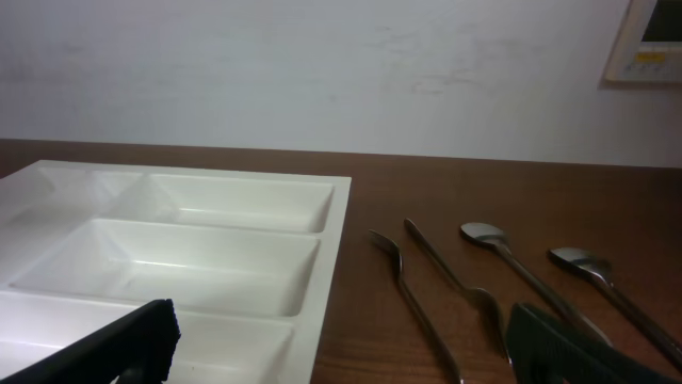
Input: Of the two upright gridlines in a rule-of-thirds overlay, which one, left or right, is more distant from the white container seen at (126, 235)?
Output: Right.
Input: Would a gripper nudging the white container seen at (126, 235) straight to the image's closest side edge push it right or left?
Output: Left.
